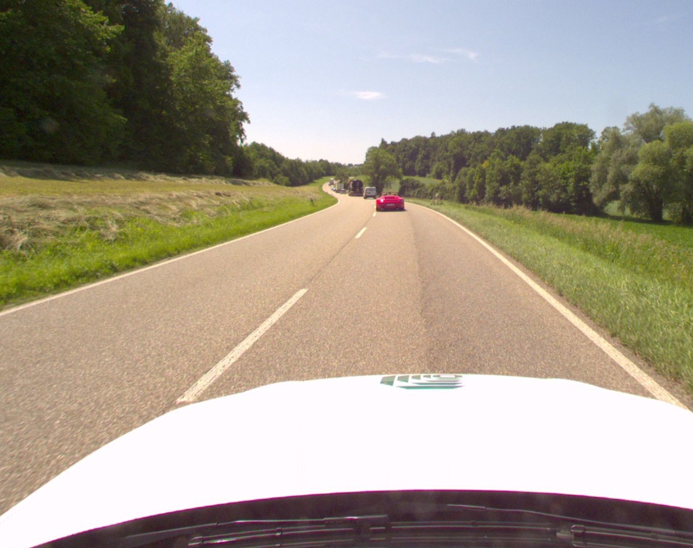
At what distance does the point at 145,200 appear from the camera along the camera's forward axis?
65.3 ft

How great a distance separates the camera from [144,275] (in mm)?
10059

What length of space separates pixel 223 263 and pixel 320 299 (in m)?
4.75

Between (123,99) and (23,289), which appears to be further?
(123,99)

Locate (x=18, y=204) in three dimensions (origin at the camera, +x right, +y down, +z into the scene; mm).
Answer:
(-8089, -1823, 13838)

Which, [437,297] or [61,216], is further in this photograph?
[61,216]

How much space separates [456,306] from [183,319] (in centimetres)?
326

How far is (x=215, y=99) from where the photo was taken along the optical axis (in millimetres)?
48687

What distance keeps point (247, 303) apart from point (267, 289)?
3.11 feet

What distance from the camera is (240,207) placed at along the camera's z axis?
28.0m

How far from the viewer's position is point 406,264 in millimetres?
9944

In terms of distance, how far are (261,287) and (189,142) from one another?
148 feet

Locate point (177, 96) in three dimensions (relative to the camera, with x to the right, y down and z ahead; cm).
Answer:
(-1514, -1605, 4653)

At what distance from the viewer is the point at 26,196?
14.4m

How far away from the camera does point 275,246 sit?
1427 centimetres

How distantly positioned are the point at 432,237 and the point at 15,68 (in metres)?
25.7

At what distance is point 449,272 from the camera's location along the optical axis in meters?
8.78

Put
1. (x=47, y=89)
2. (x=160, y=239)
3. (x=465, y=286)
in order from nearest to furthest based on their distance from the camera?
(x=465, y=286) → (x=160, y=239) → (x=47, y=89)

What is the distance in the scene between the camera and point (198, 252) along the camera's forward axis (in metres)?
13.5

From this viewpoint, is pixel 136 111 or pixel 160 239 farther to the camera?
pixel 136 111

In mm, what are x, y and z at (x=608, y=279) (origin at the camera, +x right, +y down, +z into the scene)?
(3859, 100, 7093)

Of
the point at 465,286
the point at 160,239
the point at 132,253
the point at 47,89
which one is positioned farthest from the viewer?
the point at 47,89

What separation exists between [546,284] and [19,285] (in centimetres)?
808
